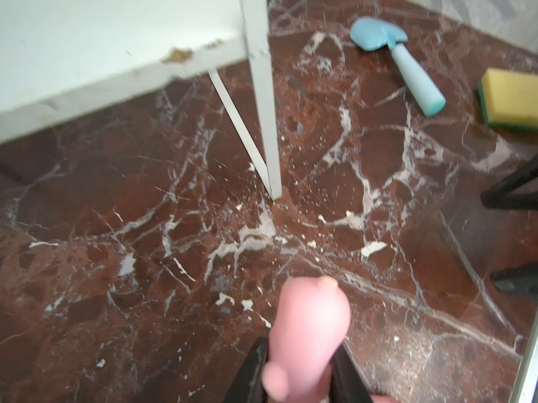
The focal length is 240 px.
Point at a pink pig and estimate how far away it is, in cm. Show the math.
Location: (312, 318)
Edge pixels: (270, 331), (336, 349)
Apparent size = sqrt((336 - 270)**2 + (349 - 331)**2) = 68 px
True size ~ 2.2 cm
Depth = focal length * true size / apparent size = 240 * 2.2 / 68 = 7.8 cm
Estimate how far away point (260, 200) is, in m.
0.27
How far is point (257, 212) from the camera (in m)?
0.26
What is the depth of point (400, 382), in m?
0.20
